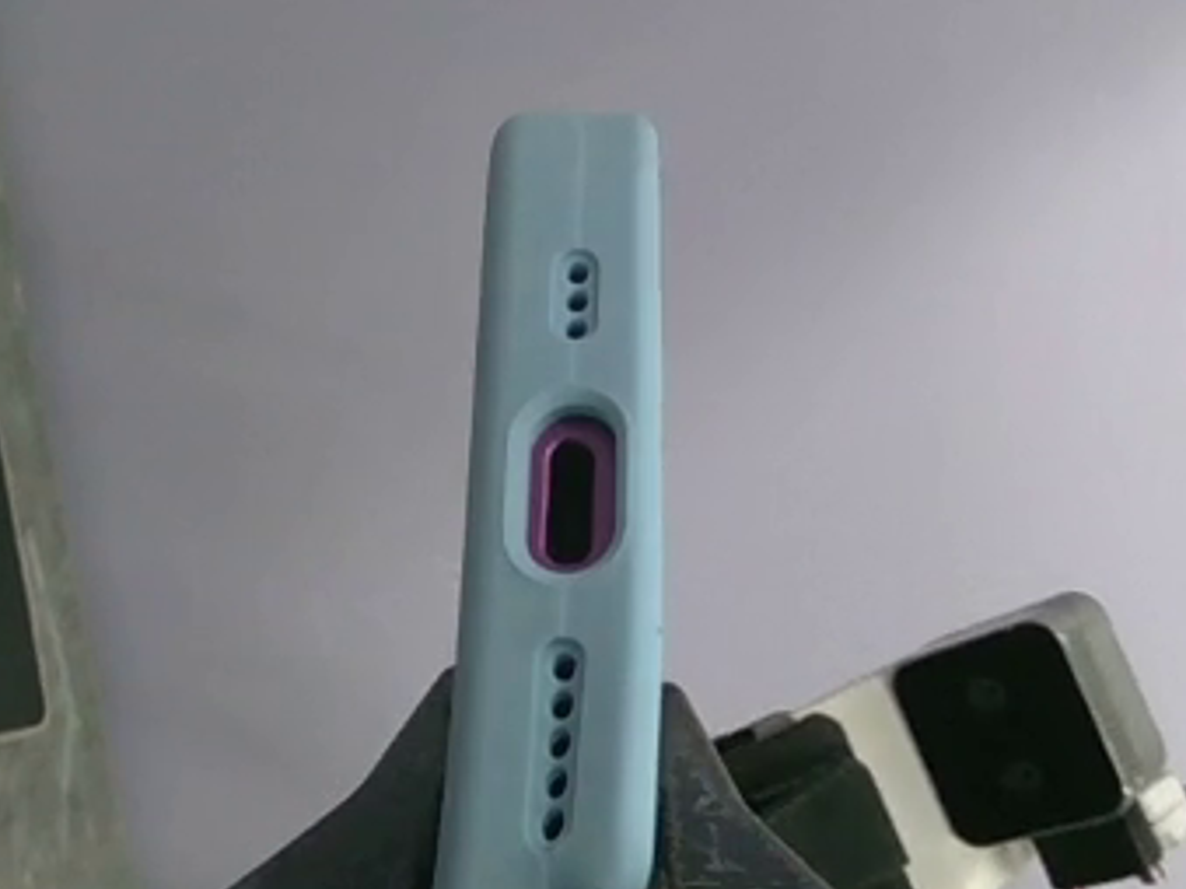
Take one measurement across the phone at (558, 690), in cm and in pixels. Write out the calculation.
Real span ≈ 1.3 cm
Opposite edges: (454, 683), (660, 697)
Span in the image = √((660 − 454)² + (697 − 683)²) = 206 px
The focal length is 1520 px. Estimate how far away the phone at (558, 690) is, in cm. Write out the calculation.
Depth = focal length × real span ÷ span in the image = 1520 × 1.3 ÷ 206 = 9.6 cm
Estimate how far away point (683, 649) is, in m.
0.83
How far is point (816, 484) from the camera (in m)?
0.82
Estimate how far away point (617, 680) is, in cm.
9.3
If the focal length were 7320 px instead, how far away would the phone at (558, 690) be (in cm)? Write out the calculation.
Depth = focal length × real span ÷ span in the image = 7320 × 1.3 ÷ 206 = 46.2 cm
